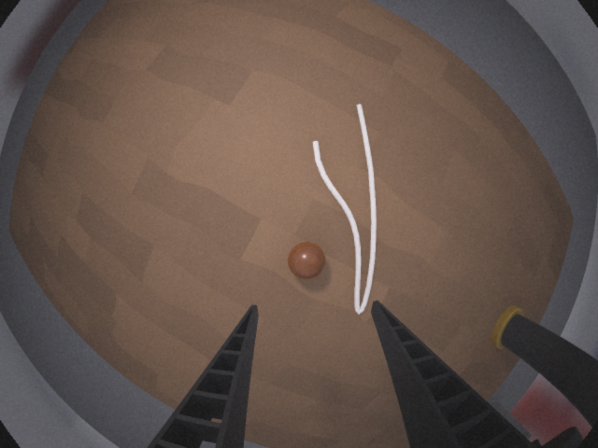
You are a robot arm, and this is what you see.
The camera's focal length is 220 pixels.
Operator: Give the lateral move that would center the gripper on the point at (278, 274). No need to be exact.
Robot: 3cm to the left or so.
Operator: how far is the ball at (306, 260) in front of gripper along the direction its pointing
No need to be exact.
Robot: 10cm along the approach axis.
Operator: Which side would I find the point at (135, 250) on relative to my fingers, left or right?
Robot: Should be left.
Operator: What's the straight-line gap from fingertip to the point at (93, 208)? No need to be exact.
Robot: I'd put it at 36cm.
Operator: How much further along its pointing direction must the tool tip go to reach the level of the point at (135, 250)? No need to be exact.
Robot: Something like 14cm.
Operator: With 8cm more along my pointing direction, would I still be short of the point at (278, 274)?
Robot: Yes.
